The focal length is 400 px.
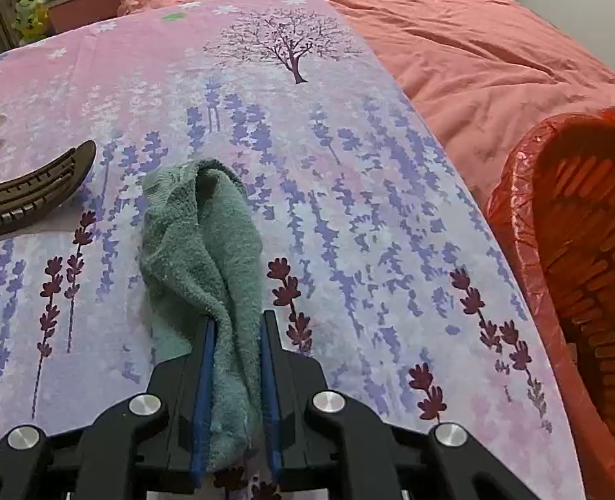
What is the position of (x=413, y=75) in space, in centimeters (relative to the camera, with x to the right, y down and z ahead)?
(22.4, -34.3, 73.4)

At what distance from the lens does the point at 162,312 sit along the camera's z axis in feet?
0.424

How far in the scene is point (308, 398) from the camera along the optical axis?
7.9 cm

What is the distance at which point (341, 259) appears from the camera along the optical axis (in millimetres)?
151

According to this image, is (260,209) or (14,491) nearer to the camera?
(14,491)

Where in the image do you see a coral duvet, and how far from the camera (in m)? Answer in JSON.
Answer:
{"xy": [403, 4], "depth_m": 1.008}

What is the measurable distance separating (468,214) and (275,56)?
6.53 inches

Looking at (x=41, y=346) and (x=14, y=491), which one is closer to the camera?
(x=14, y=491)

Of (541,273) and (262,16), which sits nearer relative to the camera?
(541,273)

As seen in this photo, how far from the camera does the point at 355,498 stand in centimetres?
5.4

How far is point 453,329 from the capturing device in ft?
0.441

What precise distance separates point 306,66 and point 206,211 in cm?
14.4

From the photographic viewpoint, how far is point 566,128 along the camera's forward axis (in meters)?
0.229

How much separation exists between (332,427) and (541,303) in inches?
4.87

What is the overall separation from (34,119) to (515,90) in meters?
0.847

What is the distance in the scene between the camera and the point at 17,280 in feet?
0.454

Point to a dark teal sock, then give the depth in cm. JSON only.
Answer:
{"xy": [202, 230], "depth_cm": 13.8}

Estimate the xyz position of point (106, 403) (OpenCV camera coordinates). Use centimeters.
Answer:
(-6.4, 5.2, 11.3)

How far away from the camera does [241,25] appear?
282 mm
